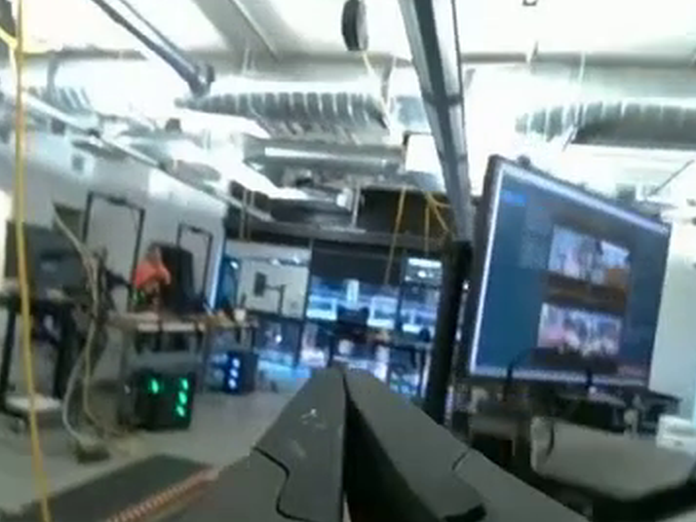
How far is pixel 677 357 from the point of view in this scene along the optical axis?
5260 millimetres

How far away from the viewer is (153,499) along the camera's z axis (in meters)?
3.235

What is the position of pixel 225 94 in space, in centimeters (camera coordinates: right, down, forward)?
(-107.4, -143.8, 546.2)

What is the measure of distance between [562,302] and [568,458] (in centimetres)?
32.7

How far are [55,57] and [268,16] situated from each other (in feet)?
6.745

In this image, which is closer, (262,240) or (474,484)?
(474,484)

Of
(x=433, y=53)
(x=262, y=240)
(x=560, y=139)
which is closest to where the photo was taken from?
(x=433, y=53)

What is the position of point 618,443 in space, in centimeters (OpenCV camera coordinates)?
(61.3, 41.7, 147.5)

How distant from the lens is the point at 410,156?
612.1cm

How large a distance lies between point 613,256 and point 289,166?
4.811 metres

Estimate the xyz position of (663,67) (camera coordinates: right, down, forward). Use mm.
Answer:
(2131, -1313, 4579)

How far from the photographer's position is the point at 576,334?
1417mm

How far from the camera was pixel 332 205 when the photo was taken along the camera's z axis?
6055 millimetres

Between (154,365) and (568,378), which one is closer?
(568,378)

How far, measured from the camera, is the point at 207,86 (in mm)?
5311

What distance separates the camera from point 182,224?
595.9 cm

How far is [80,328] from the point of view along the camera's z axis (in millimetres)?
4818

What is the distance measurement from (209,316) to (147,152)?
1.682 metres

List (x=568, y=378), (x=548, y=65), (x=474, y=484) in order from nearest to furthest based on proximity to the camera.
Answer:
(x=474, y=484) → (x=568, y=378) → (x=548, y=65)

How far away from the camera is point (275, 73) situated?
17.049ft

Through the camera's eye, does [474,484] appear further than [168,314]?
No

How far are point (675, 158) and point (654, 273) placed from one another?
444.0 cm

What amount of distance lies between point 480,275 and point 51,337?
15.465 ft
